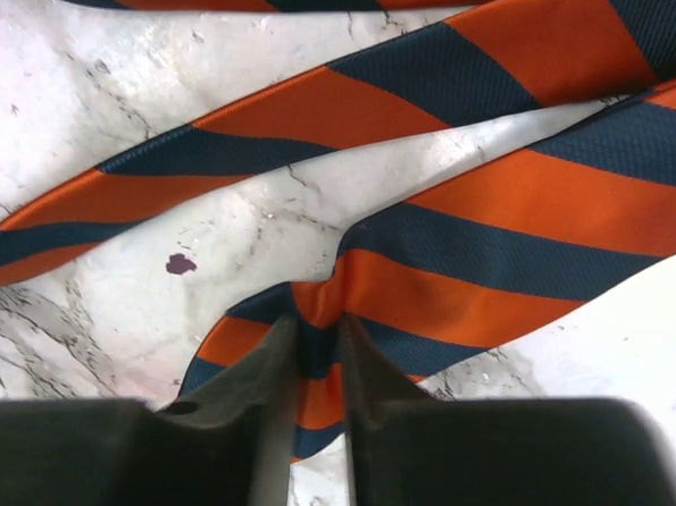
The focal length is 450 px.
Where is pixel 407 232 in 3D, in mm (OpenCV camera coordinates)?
(21, -6, 133)

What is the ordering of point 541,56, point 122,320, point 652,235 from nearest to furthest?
point 541,56 → point 652,235 → point 122,320

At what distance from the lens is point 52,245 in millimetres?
128

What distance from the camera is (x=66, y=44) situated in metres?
0.118

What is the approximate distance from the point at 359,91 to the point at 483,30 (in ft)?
0.105

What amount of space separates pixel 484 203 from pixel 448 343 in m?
0.048

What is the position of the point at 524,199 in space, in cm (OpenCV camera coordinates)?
(5.3, -1.5, 12.6)

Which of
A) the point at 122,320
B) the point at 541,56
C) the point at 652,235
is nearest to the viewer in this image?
the point at 541,56

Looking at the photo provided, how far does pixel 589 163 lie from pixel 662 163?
0.019 m

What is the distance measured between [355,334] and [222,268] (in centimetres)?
5.3

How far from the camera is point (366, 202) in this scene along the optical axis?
0.445ft

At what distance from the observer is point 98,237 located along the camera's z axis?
134mm

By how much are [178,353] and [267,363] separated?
0.076 metres

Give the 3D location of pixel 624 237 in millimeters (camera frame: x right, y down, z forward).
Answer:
(85, -5, 131)

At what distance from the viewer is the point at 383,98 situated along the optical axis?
0.115 meters

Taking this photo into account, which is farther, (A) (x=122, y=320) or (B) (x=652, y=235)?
(A) (x=122, y=320)

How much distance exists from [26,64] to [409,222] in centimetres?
11.4

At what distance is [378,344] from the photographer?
14.7 centimetres

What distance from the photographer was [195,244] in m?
0.142

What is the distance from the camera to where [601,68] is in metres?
0.113

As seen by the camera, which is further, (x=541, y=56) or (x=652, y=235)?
(x=652, y=235)

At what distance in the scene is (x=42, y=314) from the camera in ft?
0.505
